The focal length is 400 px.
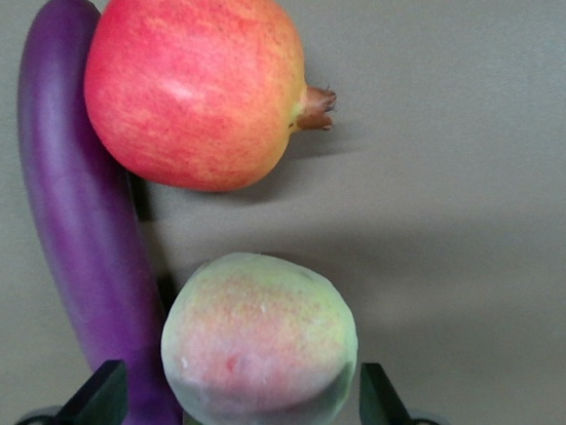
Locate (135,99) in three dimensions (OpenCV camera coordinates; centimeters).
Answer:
(-4.4, -3.4, 11.9)

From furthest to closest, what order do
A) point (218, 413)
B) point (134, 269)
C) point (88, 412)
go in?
point (134, 269) > point (218, 413) > point (88, 412)

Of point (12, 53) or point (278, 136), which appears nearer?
point (278, 136)

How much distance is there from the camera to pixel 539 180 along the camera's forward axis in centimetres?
19.8

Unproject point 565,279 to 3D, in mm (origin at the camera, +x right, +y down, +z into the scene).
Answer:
(143, 34, 202)

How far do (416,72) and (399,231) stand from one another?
3.01 inches

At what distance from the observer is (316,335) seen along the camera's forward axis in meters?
0.137

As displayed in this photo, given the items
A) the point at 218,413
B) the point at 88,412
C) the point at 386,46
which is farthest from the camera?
the point at 386,46

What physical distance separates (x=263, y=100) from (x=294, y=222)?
82mm

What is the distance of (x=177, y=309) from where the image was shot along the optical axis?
5.88 inches

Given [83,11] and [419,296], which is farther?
[419,296]

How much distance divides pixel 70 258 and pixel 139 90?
7.9cm

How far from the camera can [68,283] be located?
0.521ft

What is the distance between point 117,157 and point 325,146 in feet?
0.316

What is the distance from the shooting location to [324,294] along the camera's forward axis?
0.149 m

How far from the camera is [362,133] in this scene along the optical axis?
193mm

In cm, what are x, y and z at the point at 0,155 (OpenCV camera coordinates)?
(-13.6, -2.7, 18.7)

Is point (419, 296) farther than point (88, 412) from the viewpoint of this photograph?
Yes

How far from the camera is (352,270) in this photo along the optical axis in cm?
19.7

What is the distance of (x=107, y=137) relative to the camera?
0.426 feet

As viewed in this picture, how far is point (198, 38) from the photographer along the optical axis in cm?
11.5

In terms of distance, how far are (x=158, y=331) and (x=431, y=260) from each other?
0.134 m
